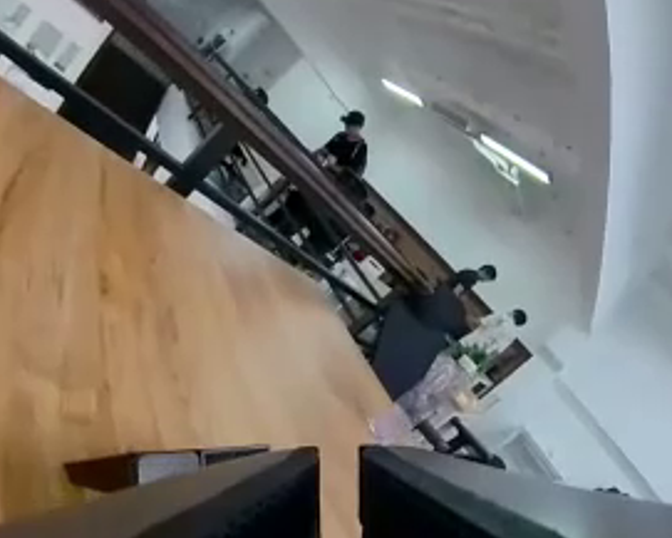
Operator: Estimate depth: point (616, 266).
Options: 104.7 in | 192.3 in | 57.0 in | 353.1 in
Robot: 104.7 in
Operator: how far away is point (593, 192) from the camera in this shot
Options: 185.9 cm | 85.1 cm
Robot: 185.9 cm
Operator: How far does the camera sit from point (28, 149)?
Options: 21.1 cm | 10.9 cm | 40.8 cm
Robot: 40.8 cm
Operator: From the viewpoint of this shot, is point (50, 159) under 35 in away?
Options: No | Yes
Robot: Yes
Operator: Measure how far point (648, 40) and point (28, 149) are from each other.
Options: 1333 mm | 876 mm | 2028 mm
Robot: 2028 mm
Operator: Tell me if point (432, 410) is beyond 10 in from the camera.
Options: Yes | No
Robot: Yes
